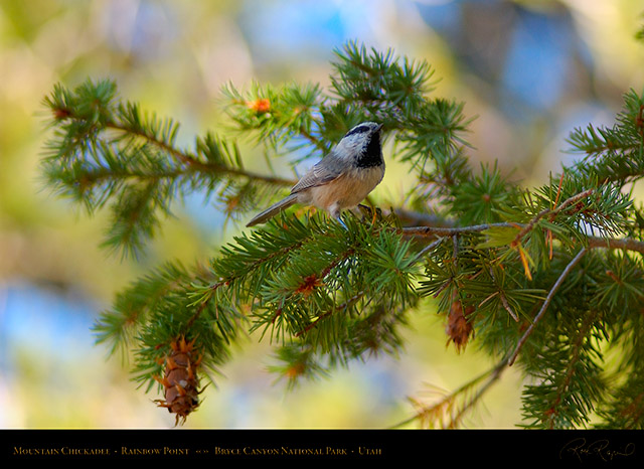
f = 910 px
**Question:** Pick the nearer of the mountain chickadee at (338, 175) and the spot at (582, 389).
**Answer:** The spot at (582, 389)

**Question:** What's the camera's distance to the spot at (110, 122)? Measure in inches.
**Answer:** 28.4 in

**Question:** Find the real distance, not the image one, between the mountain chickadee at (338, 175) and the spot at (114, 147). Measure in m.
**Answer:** 0.186 m

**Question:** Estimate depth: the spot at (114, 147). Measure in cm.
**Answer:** 75.1 cm

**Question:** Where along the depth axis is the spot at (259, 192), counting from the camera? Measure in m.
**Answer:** 0.769 m

